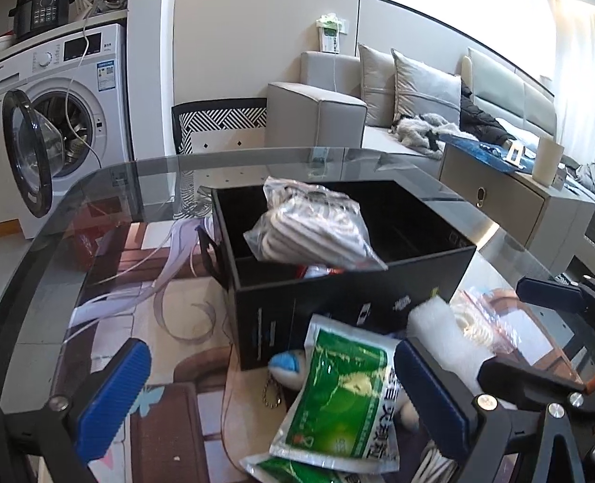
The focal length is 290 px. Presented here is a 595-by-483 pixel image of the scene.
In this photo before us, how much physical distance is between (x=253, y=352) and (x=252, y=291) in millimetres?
51

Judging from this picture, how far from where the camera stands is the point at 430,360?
0.091m

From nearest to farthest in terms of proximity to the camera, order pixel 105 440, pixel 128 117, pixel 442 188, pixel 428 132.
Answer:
pixel 105 440 → pixel 442 188 → pixel 128 117 → pixel 428 132

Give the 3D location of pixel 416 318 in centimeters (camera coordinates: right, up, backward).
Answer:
(6.9, -4.3, -15.4)

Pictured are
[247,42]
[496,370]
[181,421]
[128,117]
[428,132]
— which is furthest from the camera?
[247,42]

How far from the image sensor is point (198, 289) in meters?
0.231

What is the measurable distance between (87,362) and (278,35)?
5.496 feet

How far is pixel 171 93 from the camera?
4.001 feet

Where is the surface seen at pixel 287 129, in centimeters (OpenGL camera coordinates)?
(-3.6, 48.7, -120.0)

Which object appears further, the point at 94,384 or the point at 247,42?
the point at 247,42

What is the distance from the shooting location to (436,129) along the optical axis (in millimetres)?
1188

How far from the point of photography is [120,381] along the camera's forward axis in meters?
0.075

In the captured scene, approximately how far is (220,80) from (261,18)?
42.9 centimetres

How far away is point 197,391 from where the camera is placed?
15.5 centimetres

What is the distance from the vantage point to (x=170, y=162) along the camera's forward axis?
503mm

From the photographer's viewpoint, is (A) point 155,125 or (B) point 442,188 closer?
(B) point 442,188

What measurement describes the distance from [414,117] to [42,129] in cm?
143.5

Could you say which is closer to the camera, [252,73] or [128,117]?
[128,117]

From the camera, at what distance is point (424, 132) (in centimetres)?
111.3

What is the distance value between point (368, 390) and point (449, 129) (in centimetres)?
142.6

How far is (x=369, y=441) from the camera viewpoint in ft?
0.379

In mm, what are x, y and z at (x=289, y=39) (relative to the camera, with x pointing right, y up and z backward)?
(-19, 1123, -1333)

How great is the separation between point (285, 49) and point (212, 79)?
0.437m
